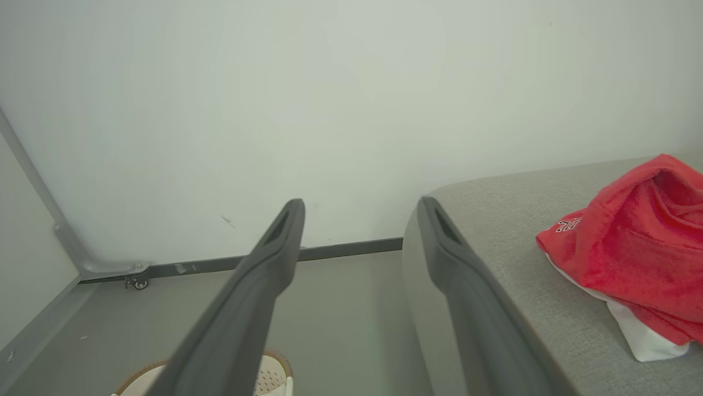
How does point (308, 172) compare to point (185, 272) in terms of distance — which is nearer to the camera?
point (308, 172)

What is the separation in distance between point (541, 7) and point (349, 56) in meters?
0.41

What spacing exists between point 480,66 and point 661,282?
59.6cm

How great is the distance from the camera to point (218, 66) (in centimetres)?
67.2

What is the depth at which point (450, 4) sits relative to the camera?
615 mm

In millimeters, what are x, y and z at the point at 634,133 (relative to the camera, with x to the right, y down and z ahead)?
(742, -170, 743)

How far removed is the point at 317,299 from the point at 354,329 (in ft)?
0.48

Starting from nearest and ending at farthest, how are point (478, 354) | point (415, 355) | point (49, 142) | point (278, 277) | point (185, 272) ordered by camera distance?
1. point (478, 354)
2. point (278, 277)
3. point (415, 355)
4. point (49, 142)
5. point (185, 272)

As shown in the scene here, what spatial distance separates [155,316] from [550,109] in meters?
1.19

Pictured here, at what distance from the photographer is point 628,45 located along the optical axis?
0.64 meters

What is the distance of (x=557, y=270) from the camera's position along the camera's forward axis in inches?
11.74

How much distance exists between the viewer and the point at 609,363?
0.21 m

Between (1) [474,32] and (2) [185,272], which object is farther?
(2) [185,272]

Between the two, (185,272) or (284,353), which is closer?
(284,353)

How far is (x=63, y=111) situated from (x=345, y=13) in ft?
2.44

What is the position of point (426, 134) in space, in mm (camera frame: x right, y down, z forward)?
(192, -162, 751)

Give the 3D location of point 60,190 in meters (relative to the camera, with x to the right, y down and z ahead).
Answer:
(-0.839, -0.024, 0.788)

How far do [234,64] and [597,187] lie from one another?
2.414ft

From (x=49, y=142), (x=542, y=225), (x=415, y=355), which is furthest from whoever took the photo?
(x=49, y=142)

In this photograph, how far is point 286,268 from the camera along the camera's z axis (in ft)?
0.29

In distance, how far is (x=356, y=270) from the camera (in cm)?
87.0

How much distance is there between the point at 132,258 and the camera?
893 millimetres

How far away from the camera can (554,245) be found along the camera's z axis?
10.63 inches
